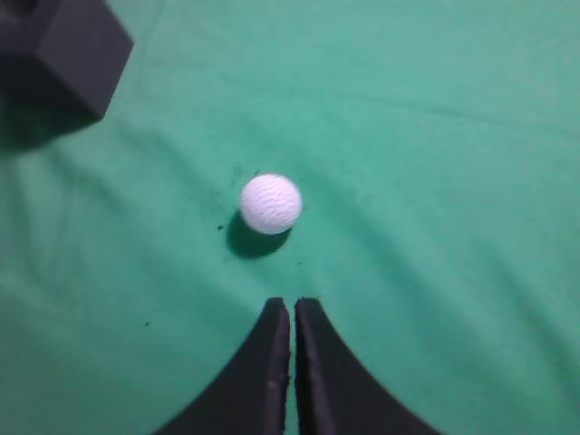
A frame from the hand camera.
Using the usual image convention with the origin at the top-left corner, which has a smaller row index: the ball at pixel (270, 202) or the cube at pixel (62, 53)?
1: the cube
2: the ball
1
Scanning the image from left to right, would you reach the cube at pixel (62, 53) after or before the gripper?
1: after
2: before
2
If the ball at pixel (270, 202) were knocked directly away from the cube at pixel (62, 53), would it slide toward the right or left edge of the picture?
1: left
2: right
2
